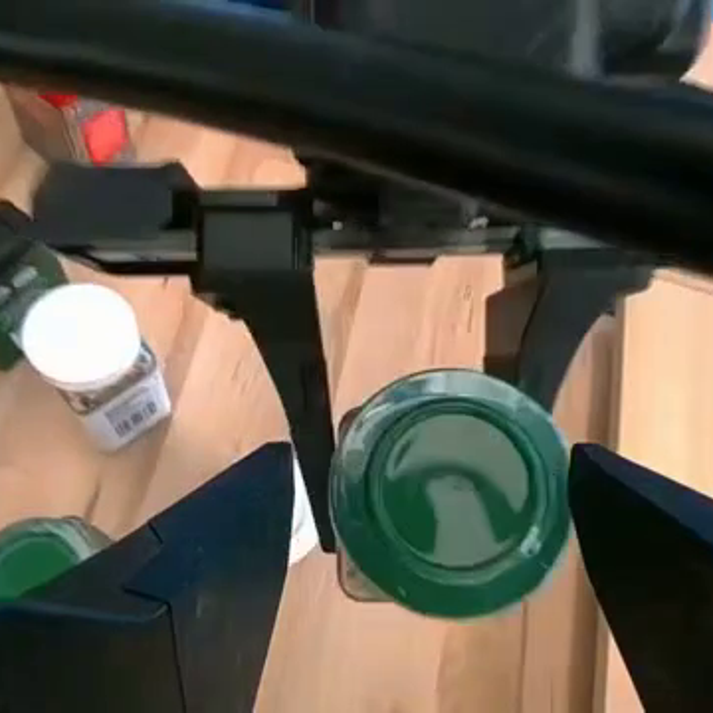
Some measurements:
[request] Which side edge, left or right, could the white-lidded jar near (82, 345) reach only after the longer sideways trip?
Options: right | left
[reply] right
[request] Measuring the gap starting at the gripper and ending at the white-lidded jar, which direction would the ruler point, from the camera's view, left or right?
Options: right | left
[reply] left
